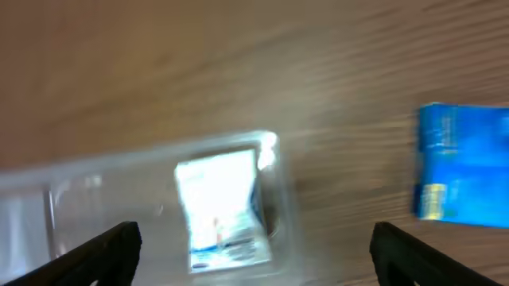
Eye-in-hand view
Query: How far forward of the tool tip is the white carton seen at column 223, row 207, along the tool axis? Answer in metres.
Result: 0.130
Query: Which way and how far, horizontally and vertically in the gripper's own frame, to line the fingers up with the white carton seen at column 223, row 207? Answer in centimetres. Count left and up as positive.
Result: (2.8, -9.2)
